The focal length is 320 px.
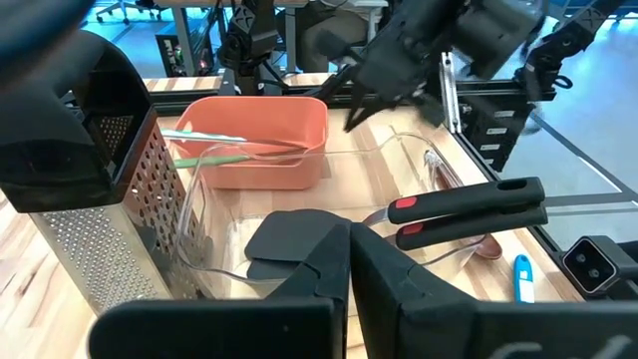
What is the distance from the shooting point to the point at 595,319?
36mm

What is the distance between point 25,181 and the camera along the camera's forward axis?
0.560 ft

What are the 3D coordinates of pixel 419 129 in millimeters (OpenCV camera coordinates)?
(180, -98, 592)

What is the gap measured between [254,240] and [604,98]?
3.350 metres

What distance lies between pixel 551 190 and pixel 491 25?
1832 millimetres

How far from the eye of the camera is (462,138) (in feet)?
1.868

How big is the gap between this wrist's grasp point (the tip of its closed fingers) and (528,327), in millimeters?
75

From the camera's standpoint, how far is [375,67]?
0.330 meters

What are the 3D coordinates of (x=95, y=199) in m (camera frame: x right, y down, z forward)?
(-0.132, 0.010, 0.186)

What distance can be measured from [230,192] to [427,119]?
277 mm

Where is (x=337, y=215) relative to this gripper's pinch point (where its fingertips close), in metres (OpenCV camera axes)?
(0.010, 0.023, 0.298)

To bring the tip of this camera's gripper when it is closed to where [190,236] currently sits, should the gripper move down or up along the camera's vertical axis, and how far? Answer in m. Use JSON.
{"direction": "down", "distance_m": 0.029}

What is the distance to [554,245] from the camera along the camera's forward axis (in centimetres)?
38.3

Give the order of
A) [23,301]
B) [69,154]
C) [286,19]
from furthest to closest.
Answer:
[286,19], [23,301], [69,154]

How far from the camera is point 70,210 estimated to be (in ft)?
0.612

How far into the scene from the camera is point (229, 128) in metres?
0.514

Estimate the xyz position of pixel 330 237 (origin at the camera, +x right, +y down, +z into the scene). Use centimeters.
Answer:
(0.3, 1.6, 9.2)

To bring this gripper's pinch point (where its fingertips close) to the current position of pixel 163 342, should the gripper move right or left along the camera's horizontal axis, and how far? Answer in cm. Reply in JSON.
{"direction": "left", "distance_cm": 2.8}

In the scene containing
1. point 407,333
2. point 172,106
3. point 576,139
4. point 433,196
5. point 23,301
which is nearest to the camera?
point 407,333

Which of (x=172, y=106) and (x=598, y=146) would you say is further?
(x=598, y=146)

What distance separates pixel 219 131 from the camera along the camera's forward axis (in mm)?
513

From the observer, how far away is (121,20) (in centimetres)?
394.1

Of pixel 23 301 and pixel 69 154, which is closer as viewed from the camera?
pixel 69 154

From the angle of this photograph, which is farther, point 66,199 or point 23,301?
point 23,301

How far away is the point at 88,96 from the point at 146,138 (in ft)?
0.172

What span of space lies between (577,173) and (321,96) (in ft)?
6.302

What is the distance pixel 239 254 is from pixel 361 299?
304mm
